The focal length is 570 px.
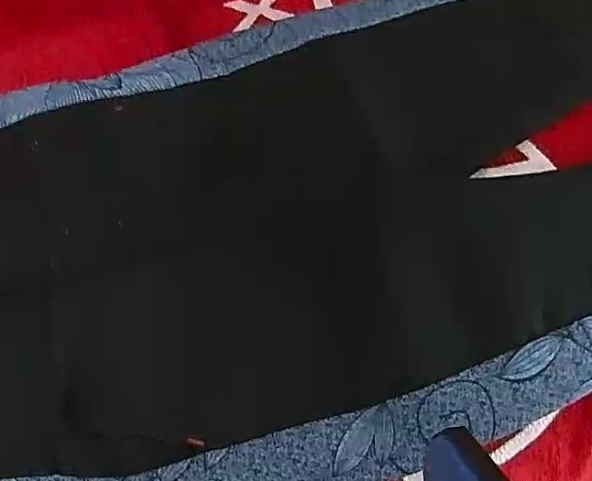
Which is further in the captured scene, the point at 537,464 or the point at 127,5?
the point at 127,5

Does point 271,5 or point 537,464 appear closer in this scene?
point 537,464

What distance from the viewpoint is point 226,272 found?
0.361 meters

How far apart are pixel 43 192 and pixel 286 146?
0.181 meters

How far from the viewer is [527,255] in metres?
0.357

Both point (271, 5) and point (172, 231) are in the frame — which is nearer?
point (172, 231)

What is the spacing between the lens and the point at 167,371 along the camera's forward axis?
0.336 metres

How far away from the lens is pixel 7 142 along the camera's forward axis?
0.396 metres

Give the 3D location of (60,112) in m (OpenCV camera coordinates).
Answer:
(-0.184, -0.104, 0.413)

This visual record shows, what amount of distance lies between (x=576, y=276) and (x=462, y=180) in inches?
4.14

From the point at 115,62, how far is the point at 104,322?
0.253 metres

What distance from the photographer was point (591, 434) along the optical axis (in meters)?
0.353

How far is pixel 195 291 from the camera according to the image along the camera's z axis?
0.355m

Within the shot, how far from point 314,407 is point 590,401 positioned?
0.663ft

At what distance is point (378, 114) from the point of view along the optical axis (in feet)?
1.372

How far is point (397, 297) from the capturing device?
35.4 cm

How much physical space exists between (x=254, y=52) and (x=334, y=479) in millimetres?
334

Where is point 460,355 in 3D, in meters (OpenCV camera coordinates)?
(0.105, 0.070, 0.341)

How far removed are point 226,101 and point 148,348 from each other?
202 mm

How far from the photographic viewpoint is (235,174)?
0.396 metres

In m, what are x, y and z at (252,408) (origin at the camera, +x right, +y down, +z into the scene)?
(-0.025, 0.102, 0.334)
